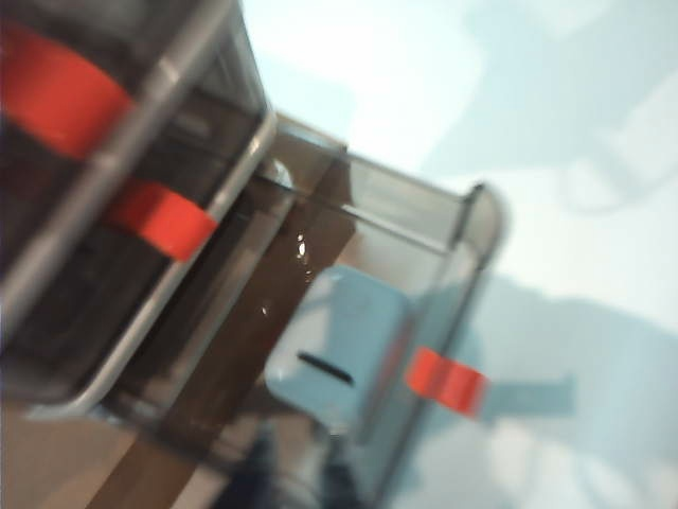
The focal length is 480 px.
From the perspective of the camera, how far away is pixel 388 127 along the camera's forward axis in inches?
13.48

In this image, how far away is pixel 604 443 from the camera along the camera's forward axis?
261 millimetres

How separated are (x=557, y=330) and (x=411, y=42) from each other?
23.5 cm

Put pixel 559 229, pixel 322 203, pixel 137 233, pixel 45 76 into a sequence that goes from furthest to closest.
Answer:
pixel 559 229 > pixel 322 203 > pixel 137 233 > pixel 45 76

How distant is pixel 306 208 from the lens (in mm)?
234

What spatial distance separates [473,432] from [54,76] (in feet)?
0.828

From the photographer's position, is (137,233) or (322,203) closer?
(137,233)

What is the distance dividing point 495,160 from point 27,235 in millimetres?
285

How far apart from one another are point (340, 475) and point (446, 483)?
203 millimetres

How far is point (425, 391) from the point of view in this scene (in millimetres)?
165

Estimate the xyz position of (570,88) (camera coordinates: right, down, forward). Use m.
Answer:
(0.158, -0.119, 0.343)

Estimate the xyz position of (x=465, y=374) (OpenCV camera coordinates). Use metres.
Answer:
(0.040, 0.041, 0.166)

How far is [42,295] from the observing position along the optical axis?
5.00 inches

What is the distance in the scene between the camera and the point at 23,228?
0.107 meters

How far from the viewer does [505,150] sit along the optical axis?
0.329 metres

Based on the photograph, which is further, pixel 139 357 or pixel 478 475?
pixel 478 475

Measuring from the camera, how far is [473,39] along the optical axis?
365 millimetres

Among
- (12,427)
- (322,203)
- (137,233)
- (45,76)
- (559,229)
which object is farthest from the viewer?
(559,229)

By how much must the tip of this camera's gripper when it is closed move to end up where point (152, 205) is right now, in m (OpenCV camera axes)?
(-0.047, -0.052, 0.043)

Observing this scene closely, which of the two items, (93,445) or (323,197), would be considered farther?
(323,197)

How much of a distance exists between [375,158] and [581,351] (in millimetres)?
178

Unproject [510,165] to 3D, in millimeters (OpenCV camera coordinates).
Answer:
(109, -61, 325)

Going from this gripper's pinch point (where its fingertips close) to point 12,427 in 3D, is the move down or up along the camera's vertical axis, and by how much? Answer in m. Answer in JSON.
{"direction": "down", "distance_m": 0.032}

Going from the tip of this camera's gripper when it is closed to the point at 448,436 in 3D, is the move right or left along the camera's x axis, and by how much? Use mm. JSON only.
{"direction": "right", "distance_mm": 65}

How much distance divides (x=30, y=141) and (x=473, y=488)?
25.5 centimetres

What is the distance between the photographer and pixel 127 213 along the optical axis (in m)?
0.137

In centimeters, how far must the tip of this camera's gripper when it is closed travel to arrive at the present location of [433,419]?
19.3
